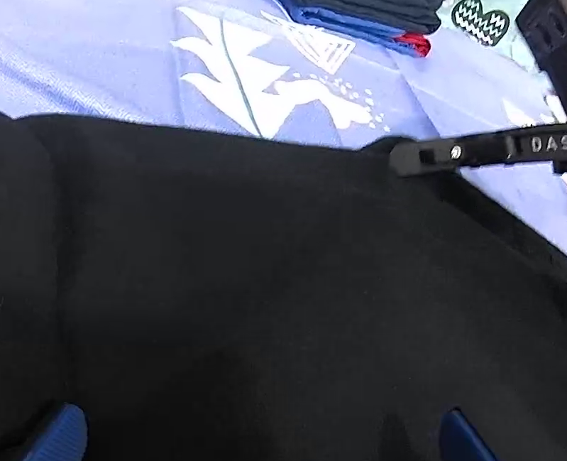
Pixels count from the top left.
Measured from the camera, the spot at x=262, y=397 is 126 millimetres away.
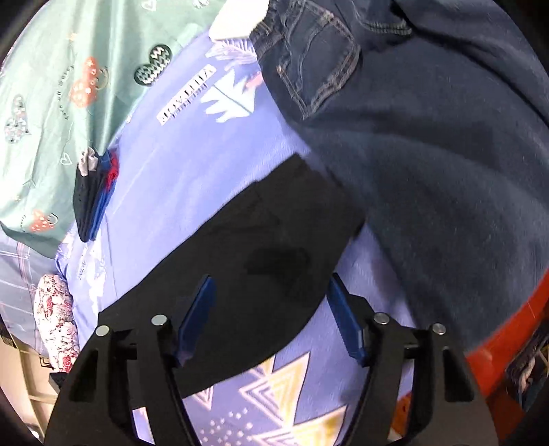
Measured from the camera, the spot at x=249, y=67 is 305 millimetres away.
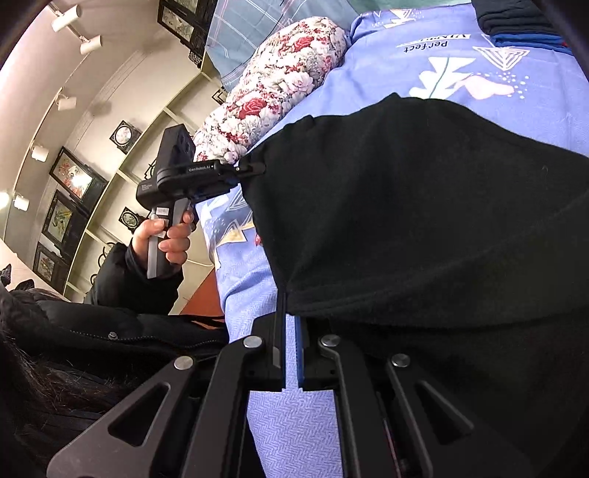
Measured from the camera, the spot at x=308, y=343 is 91 millimetres away.
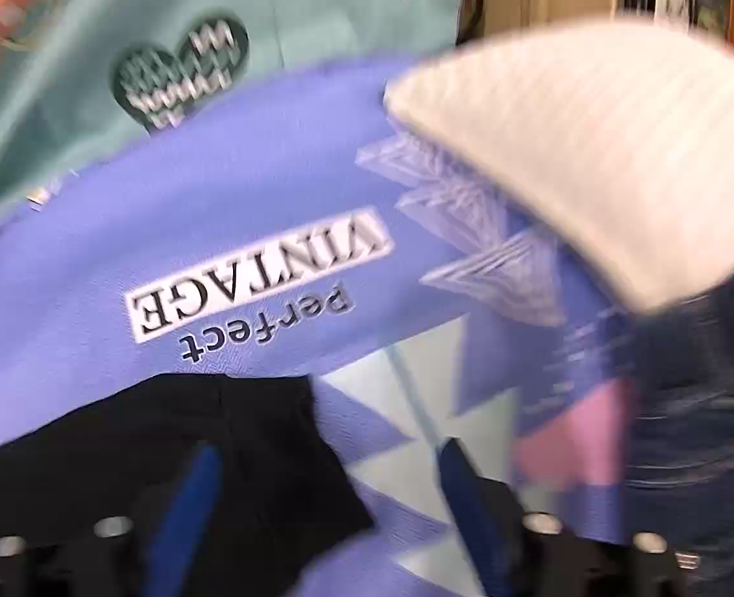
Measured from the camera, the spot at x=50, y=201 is 274 millimetres away.
